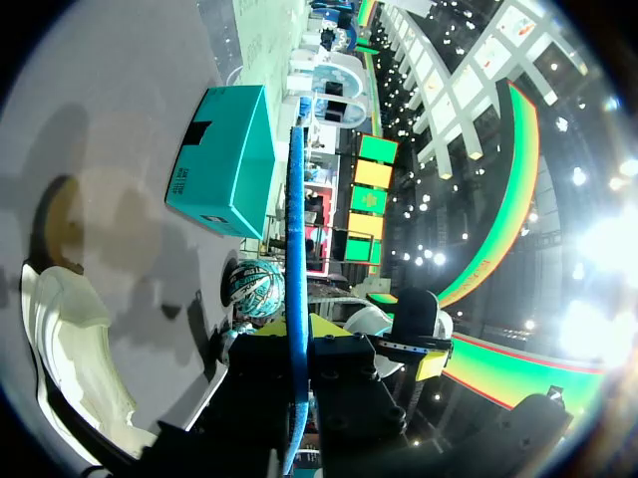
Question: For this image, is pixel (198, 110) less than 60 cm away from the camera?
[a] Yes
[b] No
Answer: a

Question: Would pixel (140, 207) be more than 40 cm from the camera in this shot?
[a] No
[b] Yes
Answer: a

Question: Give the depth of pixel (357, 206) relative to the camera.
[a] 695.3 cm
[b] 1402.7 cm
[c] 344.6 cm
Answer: a

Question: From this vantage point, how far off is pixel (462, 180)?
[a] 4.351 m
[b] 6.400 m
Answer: a

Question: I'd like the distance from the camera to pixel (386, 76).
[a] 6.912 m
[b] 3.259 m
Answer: a

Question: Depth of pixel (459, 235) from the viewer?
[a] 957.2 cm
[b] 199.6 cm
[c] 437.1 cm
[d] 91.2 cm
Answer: c

